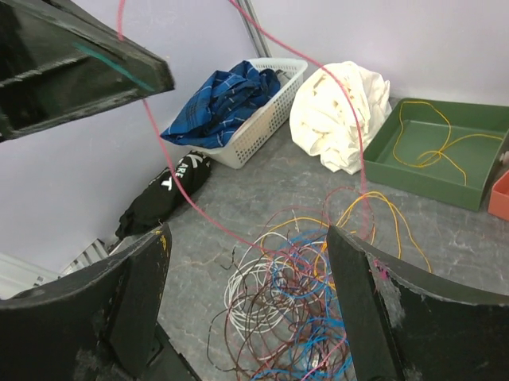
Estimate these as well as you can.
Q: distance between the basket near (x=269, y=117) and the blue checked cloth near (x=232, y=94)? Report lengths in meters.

0.114

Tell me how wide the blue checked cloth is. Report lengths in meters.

0.120

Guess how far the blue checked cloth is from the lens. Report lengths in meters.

0.676

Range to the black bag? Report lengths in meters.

0.756

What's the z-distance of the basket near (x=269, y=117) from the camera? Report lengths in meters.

0.748

